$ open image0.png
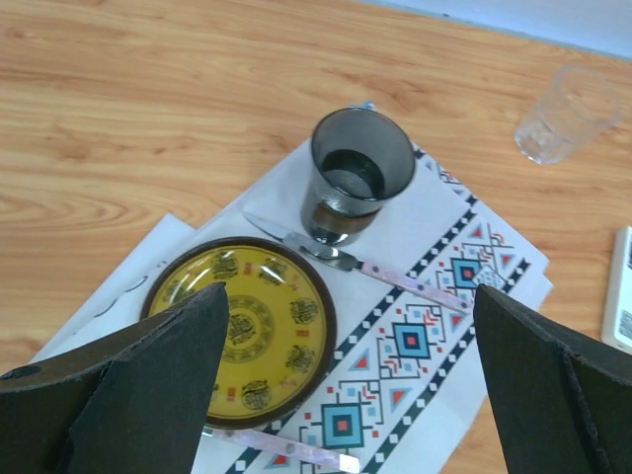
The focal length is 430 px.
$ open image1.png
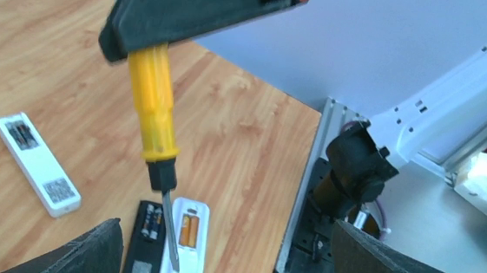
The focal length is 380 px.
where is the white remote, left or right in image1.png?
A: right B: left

B

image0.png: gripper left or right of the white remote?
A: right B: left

B

